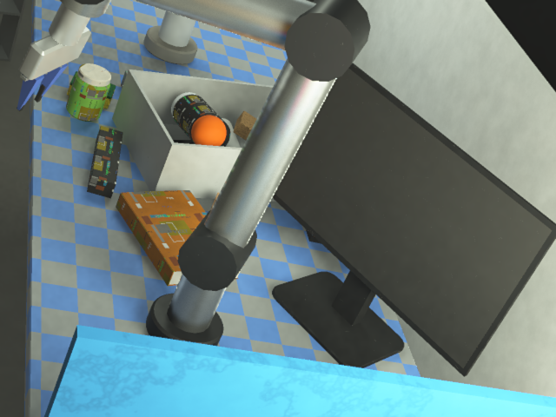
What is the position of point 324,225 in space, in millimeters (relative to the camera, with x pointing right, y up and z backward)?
(83, -30, -1827)

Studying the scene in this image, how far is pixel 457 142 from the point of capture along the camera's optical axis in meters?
2.237

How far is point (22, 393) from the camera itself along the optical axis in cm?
261.6

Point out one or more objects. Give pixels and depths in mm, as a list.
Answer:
- monitor (403, 231): 1710 mm
- jar (89, 92): 2032 mm

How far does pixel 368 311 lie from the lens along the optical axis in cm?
189.0

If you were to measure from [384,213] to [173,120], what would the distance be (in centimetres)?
63.7

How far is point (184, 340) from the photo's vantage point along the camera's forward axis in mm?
1599

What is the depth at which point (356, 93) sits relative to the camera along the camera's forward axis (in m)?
1.731

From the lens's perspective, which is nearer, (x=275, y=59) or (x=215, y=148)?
(x=215, y=148)

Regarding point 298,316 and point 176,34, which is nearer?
point 298,316

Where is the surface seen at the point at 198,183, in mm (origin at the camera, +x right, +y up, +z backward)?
(-153, 48, -1979)

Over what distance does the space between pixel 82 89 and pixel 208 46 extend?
2.005ft

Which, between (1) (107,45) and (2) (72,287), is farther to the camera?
(1) (107,45)

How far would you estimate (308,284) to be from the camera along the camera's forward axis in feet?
6.197

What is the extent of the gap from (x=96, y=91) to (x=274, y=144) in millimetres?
717

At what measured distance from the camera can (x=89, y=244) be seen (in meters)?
1.760

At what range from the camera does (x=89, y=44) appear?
7.709 feet

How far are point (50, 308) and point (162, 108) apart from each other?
0.674m
